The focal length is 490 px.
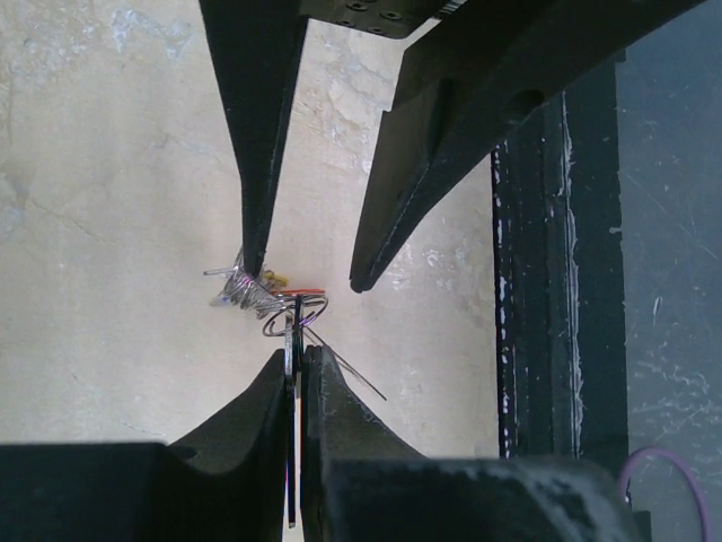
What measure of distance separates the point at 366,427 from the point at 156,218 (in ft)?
0.971

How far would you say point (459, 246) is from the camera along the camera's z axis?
0.392 m

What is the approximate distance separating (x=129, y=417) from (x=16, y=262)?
0.427 ft

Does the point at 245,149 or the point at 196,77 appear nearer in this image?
the point at 245,149

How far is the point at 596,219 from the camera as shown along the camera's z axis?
415 millimetres

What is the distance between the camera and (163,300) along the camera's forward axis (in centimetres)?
33.4

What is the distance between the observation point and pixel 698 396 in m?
0.431

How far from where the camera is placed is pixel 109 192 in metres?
0.328

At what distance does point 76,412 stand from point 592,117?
0.461m

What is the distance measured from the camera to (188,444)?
0.075 meters

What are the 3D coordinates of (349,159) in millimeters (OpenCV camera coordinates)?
(-10, -85, 373)

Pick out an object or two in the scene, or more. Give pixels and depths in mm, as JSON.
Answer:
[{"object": "black rail", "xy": [551, 282], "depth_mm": 405}]

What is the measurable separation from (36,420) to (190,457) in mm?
321

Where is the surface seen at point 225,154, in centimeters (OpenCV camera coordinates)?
(-10.0, -8.6, 35.0)

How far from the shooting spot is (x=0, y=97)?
31.4cm

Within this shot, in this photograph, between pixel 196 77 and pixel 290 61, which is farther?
pixel 196 77

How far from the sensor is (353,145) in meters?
0.374

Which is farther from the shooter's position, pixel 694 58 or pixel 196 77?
pixel 694 58
